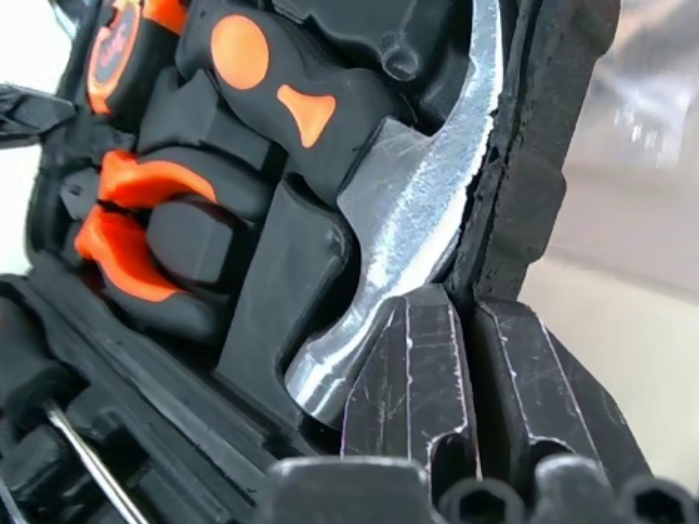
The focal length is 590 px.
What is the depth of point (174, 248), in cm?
17.9
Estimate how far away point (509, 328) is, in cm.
8.6
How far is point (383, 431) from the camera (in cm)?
6.5
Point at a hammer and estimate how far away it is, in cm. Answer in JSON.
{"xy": [395, 218], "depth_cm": 11.2}
